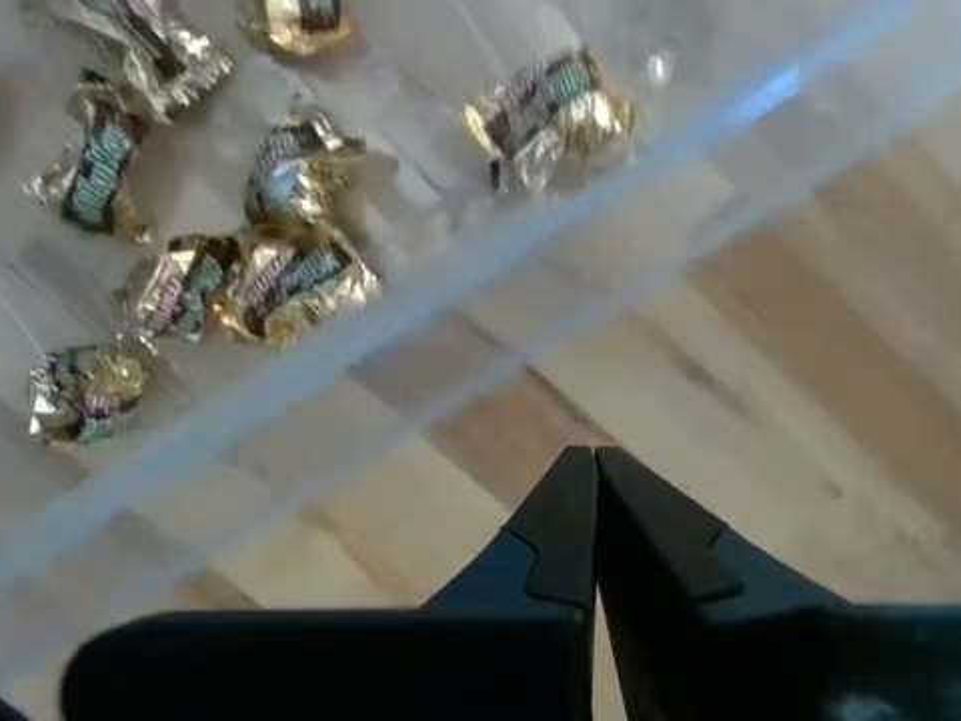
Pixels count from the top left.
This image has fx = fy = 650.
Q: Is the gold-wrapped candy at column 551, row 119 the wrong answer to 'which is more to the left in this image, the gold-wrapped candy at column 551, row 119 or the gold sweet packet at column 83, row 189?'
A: Yes.
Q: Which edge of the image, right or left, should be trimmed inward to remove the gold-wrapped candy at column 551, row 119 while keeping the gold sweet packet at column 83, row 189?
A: Right.
